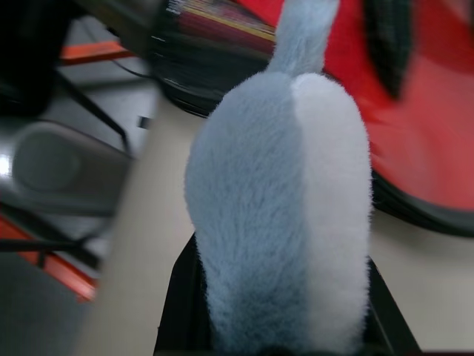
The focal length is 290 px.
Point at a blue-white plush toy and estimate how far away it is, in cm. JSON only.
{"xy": [278, 170], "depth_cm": 5.5}
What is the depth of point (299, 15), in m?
0.07
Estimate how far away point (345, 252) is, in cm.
5.6
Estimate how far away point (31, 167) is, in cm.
26.9
